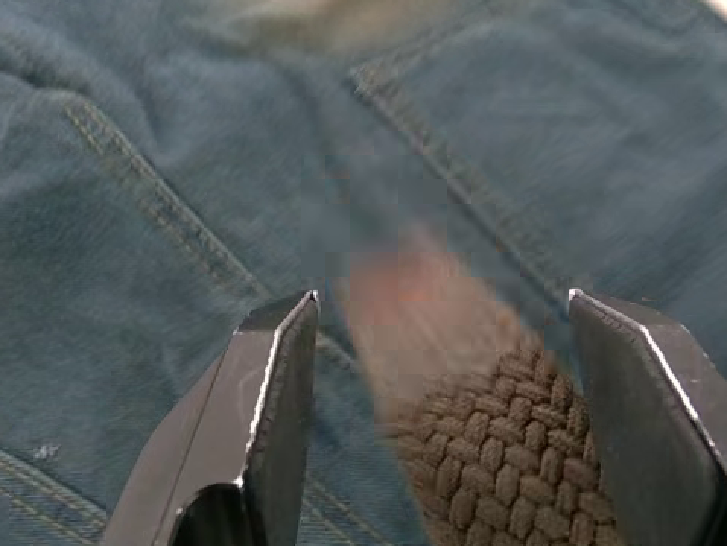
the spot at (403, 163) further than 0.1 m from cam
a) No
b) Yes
b
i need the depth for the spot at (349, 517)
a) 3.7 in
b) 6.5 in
b
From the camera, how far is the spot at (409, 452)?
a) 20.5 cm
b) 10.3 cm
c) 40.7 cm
b
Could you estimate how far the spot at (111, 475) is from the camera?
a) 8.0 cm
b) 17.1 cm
b
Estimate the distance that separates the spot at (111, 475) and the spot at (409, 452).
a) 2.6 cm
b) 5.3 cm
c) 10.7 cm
c
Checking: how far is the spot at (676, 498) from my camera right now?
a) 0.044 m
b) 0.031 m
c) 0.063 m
c
